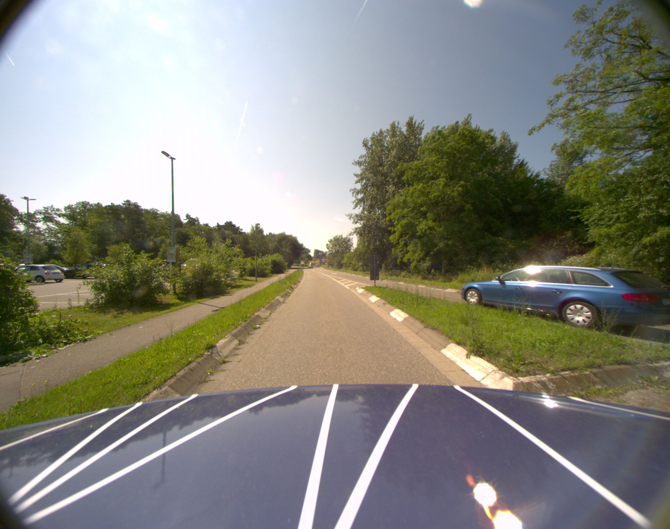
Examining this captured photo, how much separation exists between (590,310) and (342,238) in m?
62.9

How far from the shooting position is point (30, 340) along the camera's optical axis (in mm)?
5120

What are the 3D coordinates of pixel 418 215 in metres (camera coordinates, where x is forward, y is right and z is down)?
(25.30, 8.86, -5.54)

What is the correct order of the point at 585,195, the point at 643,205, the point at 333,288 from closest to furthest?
the point at 643,205 → the point at 585,195 → the point at 333,288

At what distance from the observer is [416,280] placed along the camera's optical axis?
829 inches

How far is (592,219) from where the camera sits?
905cm

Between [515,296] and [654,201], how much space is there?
651 cm

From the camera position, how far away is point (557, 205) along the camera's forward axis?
18.6 metres

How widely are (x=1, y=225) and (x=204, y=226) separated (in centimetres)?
4692

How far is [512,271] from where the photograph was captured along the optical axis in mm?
13489

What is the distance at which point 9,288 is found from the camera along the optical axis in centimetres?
505

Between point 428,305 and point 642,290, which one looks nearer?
point 642,290

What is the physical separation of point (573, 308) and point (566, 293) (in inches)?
14.7

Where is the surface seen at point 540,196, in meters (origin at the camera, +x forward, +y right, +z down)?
(22.39, 19.38, -6.68)

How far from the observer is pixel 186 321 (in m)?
7.84

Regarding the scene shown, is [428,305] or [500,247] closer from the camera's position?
[428,305]

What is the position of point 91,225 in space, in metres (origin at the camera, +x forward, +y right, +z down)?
(64.20, -66.90, -11.49)

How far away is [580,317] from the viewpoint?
202 inches

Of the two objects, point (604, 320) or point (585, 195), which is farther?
point (585, 195)

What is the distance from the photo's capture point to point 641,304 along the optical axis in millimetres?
4388

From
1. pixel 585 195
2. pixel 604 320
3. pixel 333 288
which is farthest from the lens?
pixel 333 288

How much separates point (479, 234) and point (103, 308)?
77.8ft

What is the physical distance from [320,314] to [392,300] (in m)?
2.89
